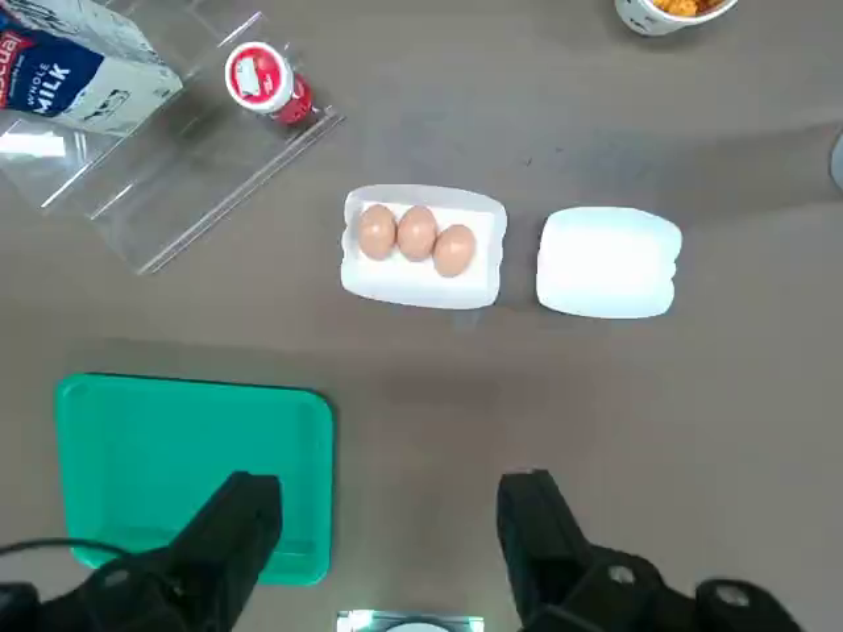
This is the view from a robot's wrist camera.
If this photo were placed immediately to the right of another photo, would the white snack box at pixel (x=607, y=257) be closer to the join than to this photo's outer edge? No.
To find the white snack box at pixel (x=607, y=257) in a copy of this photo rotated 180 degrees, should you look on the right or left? Left.
